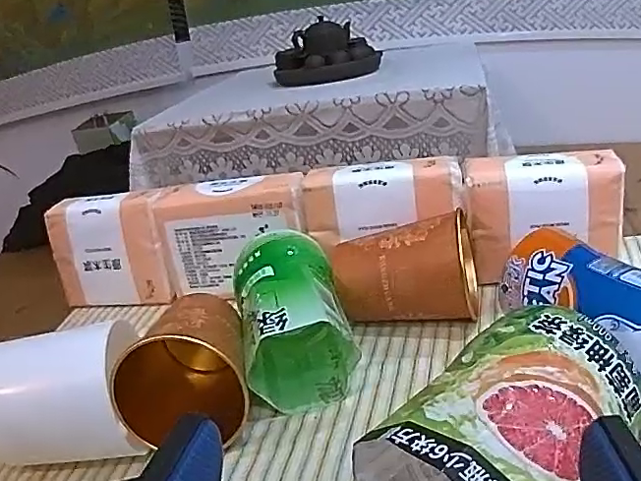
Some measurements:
From the camera's view, can you rule out the brown cup located at (414, 270) being to the left of the green bottle located at (299, 354)? Answer: yes
To carry something from the green bottle located at (299, 354) over to the brown cup located at (414, 270), which direction in the camera image does the arm travel, left or right? Answer: right
After applying np.flipud to the image, which would appear higher, the green bottle located at (299, 354) or the brown cup located at (414, 270)? Answer: the green bottle
